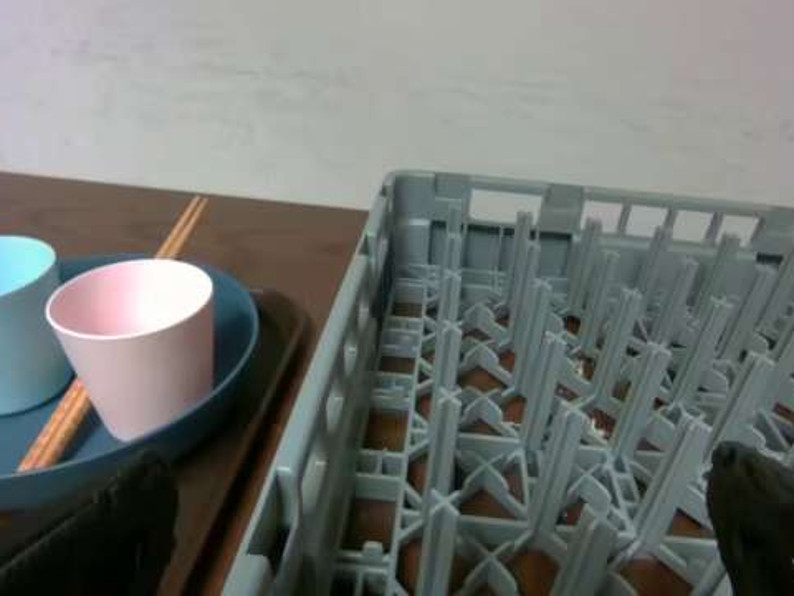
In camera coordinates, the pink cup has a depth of 0.304 meters.
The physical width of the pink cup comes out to 0.072 meters.
